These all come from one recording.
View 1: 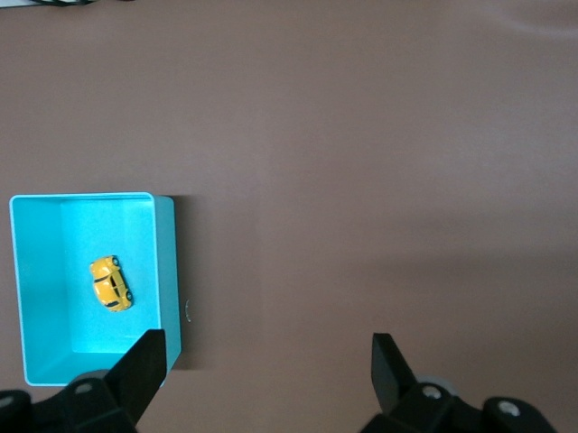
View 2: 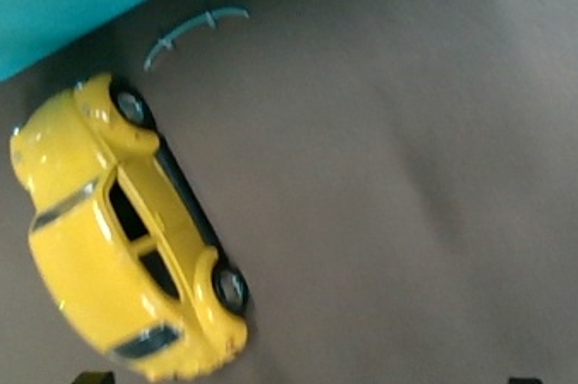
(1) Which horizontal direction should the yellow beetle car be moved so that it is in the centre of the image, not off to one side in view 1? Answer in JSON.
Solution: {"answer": "right"}
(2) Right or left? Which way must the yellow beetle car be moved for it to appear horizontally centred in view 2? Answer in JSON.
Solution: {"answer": "right"}
